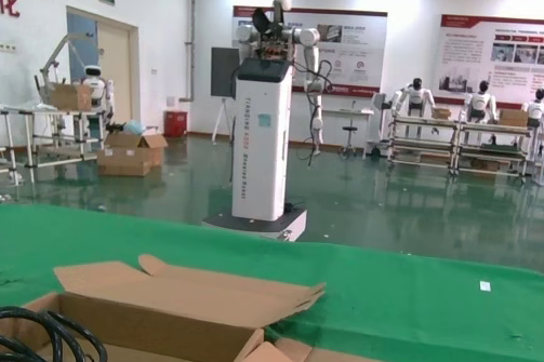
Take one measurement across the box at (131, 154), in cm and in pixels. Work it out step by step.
Actual span ≈ 73.0 cm
Edge pixels: (97, 154), (162, 154)
Span in pixels = 162 - 97 = 65 px
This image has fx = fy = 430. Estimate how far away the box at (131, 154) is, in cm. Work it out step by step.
Distance = focal length · actual span / span in pixels = 430 · 73.0 / 65 = 482.9 cm
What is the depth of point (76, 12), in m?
5.239
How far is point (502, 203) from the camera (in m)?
4.674
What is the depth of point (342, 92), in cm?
664.2
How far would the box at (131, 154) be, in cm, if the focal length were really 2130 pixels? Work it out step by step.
Distance = focal length · actual span / span in pixels = 2130 · 73.0 / 65 = 2392.2 cm
